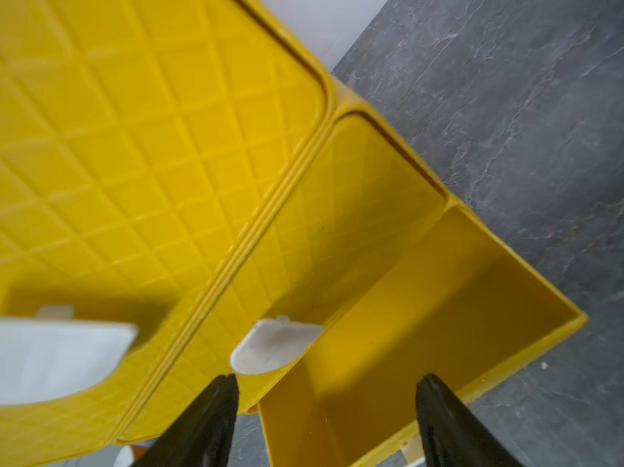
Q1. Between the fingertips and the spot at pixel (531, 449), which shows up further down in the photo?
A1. The spot at pixel (531, 449)

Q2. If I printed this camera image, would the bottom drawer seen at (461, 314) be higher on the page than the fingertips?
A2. Yes

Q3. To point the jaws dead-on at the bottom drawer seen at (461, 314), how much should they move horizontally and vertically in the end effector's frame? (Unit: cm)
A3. Right by 8.4 cm, down by 2.7 cm

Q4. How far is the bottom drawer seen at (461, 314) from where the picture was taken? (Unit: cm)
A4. 16.6 cm

